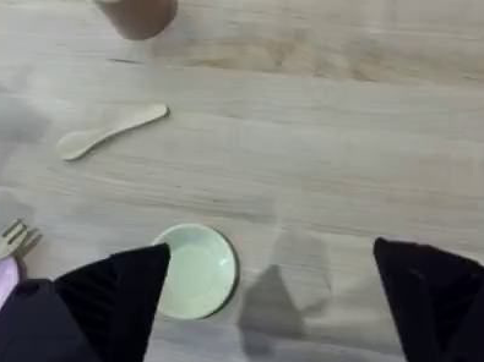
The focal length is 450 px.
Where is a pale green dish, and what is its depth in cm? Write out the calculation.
Position in the image: (201, 280)
Edge pixels: (193, 224), (200, 317)
Apparent span = sqrt((200 - 193)^2 + (317 - 224)^2) = 93 px
Real span ≈ 7.7 cm
Depth = focal length * real span / apparent span = 450 * 7.7 / 93 = 37.3 cm
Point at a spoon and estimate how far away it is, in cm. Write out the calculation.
Position in the image: (79, 142)
Edge pixels: (58, 153), (158, 104)
Apparent span = sqrt((158 - 58)^2 + (153 - 104)^2) = 111 px
Real span ≈ 10.4 cm
Depth = focal length * real span / apparent span = 450 * 10.4 / 111 = 42.2 cm
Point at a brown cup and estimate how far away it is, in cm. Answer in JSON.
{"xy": [141, 17], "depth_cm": 40.1}
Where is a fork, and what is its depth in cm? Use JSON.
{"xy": [12, 237], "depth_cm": 40.9}
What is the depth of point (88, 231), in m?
0.401
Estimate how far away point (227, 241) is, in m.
0.382
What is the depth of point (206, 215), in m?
0.389
